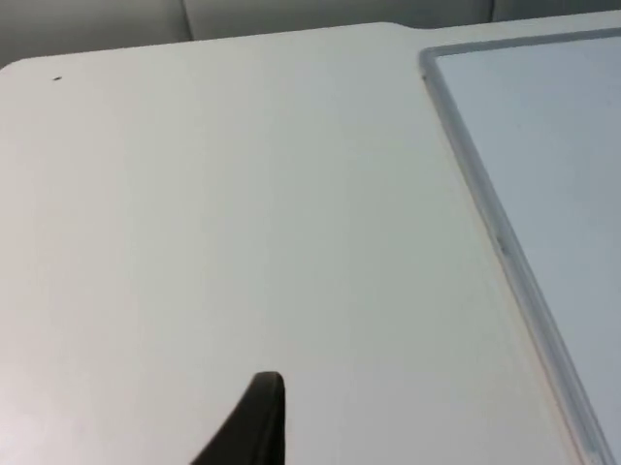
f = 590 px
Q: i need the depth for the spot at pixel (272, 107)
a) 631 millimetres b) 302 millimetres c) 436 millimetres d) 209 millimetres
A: a)
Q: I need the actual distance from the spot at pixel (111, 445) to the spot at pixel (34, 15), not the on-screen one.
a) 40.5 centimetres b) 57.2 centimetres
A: b)
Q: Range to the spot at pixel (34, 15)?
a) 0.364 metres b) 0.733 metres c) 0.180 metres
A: b)
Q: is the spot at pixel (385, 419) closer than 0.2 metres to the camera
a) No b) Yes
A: a)
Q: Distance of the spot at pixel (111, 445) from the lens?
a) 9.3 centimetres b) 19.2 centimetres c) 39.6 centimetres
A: c)
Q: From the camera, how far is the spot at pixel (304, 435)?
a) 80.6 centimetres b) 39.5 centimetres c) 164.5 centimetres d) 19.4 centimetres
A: b)
